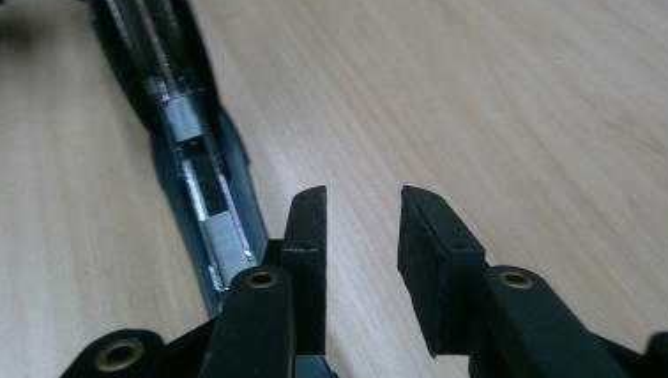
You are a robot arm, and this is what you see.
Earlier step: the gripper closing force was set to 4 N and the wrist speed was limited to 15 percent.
Operator: Point 161,20 and point 476,200: which is further from the camera? Reply in plain English.
Robot: Looking at point 161,20 and point 476,200, the one further back is point 476,200.
Operator: Which of point 27,332 and point 83,142 is at the front, depth-wise? Reply in plain English.
Robot: Weighing point 27,332 against point 83,142 for camera distance, the nearer is point 27,332.
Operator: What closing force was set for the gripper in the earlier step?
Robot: 4 N
Operator: What's the camera depth reading for the metal staple channel seen at 188,151? Reply in plain English.
Robot: The range from the camera to the metal staple channel seen at 188,151 is 0.191 m.
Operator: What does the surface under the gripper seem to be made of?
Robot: It seems to be made of pale wood or a wood-look laminate.
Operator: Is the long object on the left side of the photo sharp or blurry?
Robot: Blurry
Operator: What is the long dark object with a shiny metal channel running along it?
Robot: It looks like an opened stapler.
